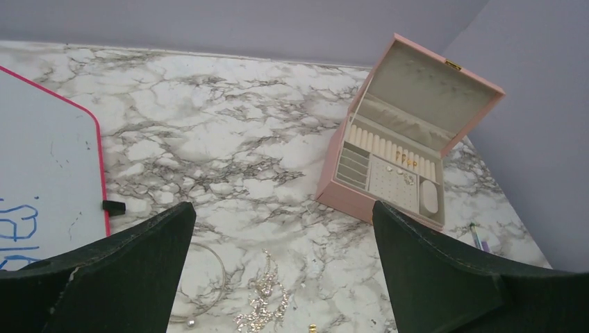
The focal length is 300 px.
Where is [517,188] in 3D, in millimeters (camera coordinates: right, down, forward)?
(584, 49, 787)

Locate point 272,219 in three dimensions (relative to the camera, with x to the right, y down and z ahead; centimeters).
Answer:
(-4.3, 8.7, 52.6)

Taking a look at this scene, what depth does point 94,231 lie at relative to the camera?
0.387 meters

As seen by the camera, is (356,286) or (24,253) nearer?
(24,253)

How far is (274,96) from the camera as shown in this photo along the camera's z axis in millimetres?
686

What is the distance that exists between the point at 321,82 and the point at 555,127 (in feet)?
1.861

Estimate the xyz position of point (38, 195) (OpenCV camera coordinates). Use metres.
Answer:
(-0.296, 0.030, 0.340)

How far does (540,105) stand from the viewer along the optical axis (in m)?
0.726

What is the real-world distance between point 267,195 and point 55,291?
1.589ft

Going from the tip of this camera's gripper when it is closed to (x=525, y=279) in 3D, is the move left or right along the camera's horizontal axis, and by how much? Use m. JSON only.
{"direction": "right", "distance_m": 0.047}

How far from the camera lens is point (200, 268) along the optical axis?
0.447 metres

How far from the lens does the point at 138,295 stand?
0.311 ft

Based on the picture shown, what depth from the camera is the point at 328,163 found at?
0.582 metres

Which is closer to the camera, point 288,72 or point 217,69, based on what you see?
point 217,69

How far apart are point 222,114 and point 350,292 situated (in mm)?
413

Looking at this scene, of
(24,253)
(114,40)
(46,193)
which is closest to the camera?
(24,253)

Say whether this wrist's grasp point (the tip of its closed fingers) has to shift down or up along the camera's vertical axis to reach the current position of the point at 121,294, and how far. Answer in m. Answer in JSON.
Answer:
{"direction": "down", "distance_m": 0.017}

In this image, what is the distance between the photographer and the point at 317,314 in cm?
46.8

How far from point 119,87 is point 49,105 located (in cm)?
16.6

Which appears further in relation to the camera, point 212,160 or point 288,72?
point 288,72

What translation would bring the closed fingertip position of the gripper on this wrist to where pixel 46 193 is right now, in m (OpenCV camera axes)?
(-0.288, 0.008, 0.201)

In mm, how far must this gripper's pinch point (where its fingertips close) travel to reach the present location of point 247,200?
391

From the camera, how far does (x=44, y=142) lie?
37.6cm

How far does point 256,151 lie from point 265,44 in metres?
0.295

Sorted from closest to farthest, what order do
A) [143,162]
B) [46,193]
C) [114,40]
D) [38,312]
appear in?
[38,312] → [46,193] → [143,162] → [114,40]

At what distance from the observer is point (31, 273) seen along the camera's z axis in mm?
63

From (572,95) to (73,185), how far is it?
3.200ft
